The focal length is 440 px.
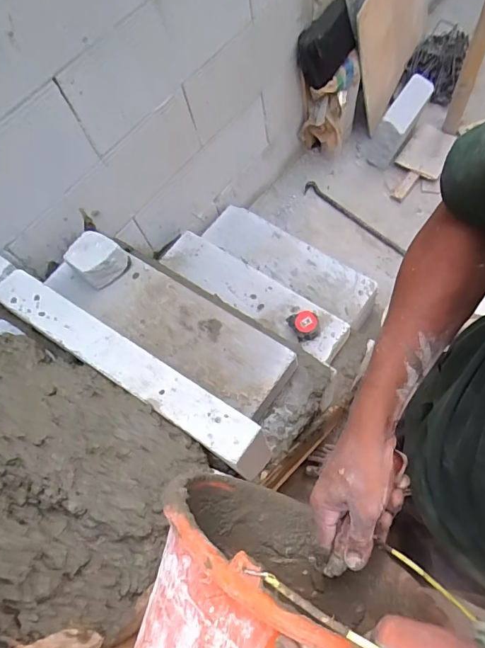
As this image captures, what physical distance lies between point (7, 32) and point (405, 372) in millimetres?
1011

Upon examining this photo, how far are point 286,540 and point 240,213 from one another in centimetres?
130.6

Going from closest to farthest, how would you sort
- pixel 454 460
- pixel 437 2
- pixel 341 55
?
1. pixel 454 460
2. pixel 341 55
3. pixel 437 2

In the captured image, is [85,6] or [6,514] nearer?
[6,514]

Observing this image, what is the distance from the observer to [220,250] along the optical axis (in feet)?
4.984

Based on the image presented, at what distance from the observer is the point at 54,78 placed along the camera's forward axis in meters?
1.077

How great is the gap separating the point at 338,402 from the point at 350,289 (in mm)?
394

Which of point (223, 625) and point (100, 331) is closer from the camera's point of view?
point (223, 625)

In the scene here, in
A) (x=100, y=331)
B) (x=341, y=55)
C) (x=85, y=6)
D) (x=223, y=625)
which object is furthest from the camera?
(x=341, y=55)

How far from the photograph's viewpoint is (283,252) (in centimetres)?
154.7

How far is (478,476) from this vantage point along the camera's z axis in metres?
0.365

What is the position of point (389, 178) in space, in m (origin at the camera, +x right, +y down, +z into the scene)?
(0.609, -0.579, 1.765)

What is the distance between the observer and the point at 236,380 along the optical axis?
0.952 m

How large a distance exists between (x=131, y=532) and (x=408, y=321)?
1.820 ft

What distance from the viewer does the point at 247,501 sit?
50.4 cm

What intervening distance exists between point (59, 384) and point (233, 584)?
25.83 inches

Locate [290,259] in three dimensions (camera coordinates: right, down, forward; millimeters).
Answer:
(179, -213, 1536)

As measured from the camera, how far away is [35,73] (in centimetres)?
104.5

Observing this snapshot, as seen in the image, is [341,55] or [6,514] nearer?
[6,514]

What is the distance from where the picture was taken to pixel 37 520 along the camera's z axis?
2.352ft

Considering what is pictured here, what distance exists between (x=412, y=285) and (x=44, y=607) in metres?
0.620

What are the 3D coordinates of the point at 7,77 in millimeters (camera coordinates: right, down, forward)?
(-449, -477, 1008)

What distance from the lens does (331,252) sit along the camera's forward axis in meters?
1.714
